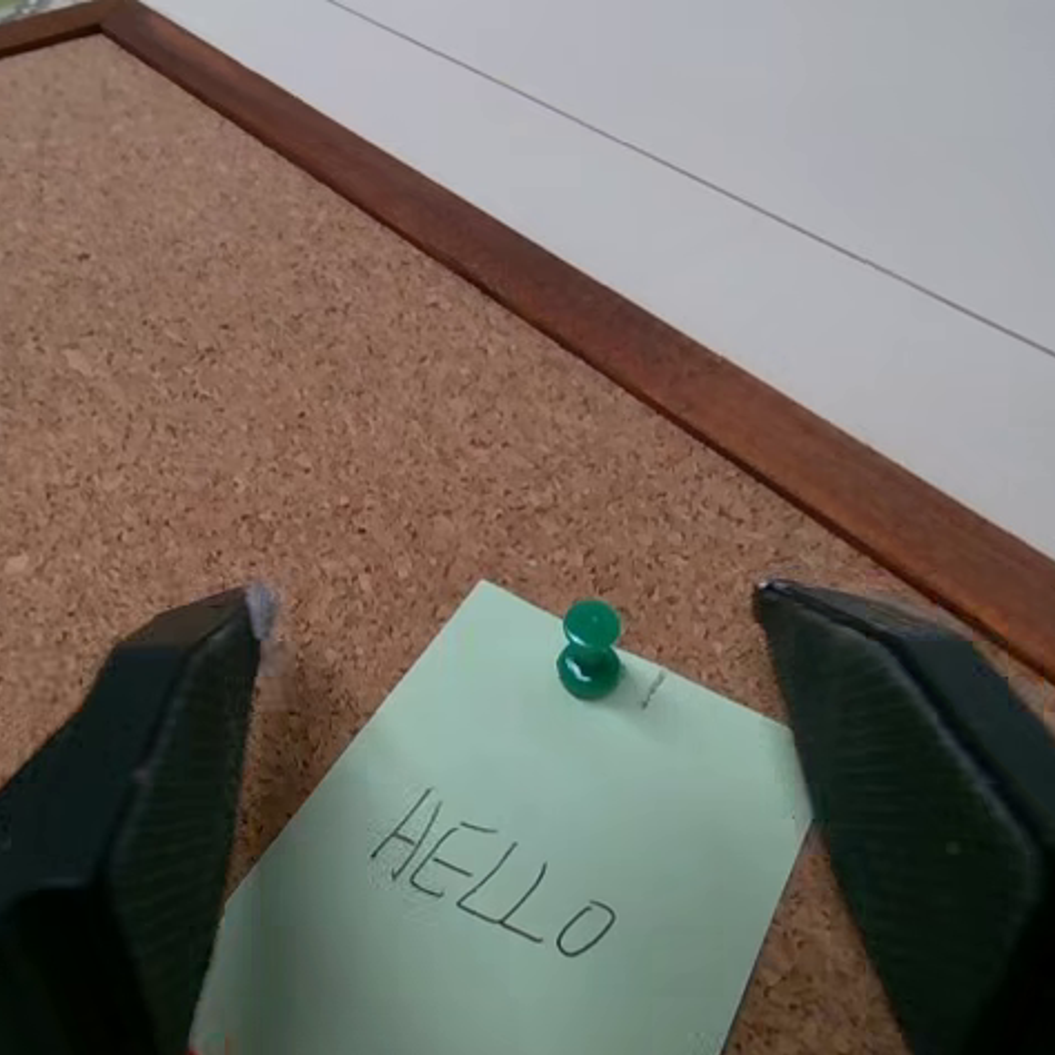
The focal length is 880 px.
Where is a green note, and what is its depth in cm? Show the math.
Pixel: (526, 880)
Opposite edges: (302, 806), (750, 982)
Span in the image = √((750 − 302)² + (982 − 806)²) = 481 px
Physical span ≈ 5.2 cm
Distance from the camera = focal length × physical span / span in the image = 880 × 5.2 / 481 = 9.5 cm
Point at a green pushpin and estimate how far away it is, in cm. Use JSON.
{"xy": [590, 648], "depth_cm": 10.4}
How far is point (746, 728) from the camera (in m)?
0.108
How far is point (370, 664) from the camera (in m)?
0.115
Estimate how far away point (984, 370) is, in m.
0.172
